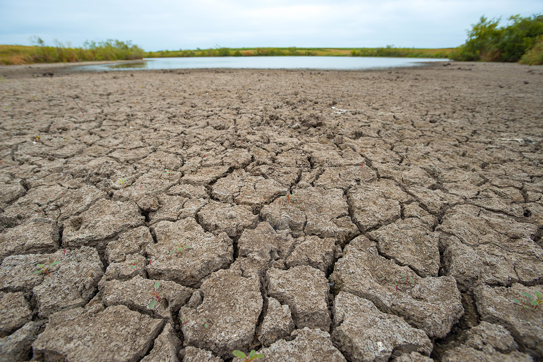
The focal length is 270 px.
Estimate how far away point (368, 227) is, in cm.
44.6
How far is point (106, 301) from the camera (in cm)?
38.1
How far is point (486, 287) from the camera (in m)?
0.39
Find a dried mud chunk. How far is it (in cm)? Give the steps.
Position in the image: (408, 297)
Opposite edges: (339, 260), (458, 318)
Size in the image = sqrt((458 - 339)^2 + (318 - 260)^2) = 132 px
Real size ≈ 19.0 cm
Distance from the camera = focal length * real size / size in the image = 270 * 19.0 / 132 = 38.9 cm
